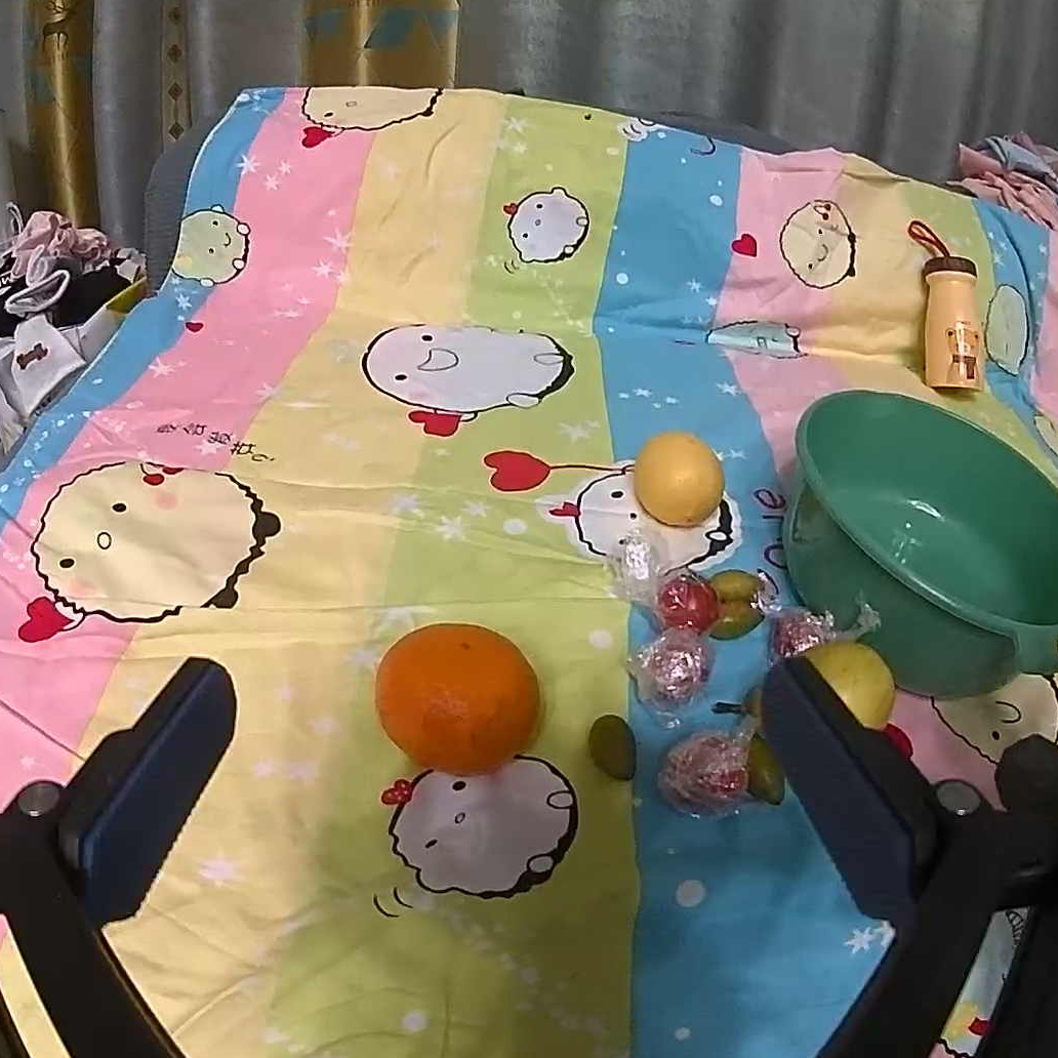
Once the photo is flipped left to right, which side of the frame holds the green plastic bowl at pixel [922, 519], right or left? Return JSON.
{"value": "left"}

If an object sitting exactly at the photo's centre swapped places with the green plastic bowl at pixel [922, 519], which way would that object move, right or left? Return JSON.
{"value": "right"}

Someone told to hand over the left one of the round fruit at pixel [677, 468] and the orange at pixel [454, 690], as seen in this photo, gives the round fruit at pixel [677, 468]. Was that wrong? Return JSON.
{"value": "yes"}

